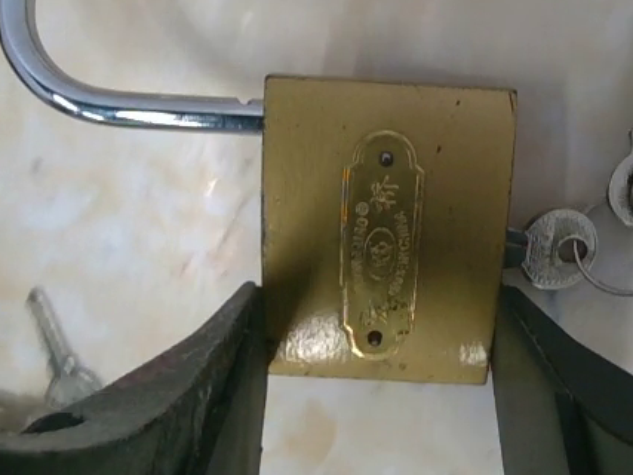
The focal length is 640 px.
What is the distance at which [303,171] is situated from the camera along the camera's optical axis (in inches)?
5.12

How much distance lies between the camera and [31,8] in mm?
145

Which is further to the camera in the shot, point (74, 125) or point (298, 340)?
point (74, 125)

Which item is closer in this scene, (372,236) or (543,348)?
(543,348)

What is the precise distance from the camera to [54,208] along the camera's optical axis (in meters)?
0.196

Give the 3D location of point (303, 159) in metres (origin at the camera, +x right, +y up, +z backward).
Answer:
(-0.002, 0.016, -0.130)

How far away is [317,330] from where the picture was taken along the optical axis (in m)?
0.138

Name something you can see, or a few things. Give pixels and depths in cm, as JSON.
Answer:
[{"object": "key", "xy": [558, 247], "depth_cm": 13.3}]

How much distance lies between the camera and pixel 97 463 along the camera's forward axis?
55 mm

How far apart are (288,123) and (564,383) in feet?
0.238

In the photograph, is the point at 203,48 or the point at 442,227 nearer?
the point at 442,227

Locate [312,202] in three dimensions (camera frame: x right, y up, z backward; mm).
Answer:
(0, 7, -131)

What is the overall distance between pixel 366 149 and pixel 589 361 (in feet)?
0.190

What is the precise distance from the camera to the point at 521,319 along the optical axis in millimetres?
115

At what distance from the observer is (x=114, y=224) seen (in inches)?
7.42

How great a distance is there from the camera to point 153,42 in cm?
16.6

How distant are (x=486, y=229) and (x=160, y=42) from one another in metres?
0.096

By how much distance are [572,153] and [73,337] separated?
0.156 meters
